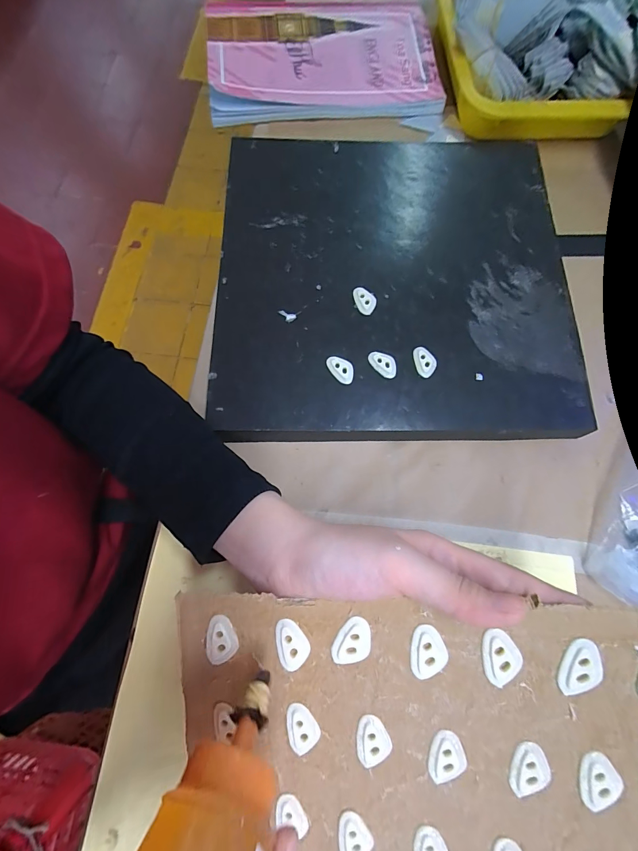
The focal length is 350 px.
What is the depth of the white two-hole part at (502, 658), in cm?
16.0
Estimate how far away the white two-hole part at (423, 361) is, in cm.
28.1
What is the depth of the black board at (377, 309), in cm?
31.4
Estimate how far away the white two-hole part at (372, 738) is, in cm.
17.2
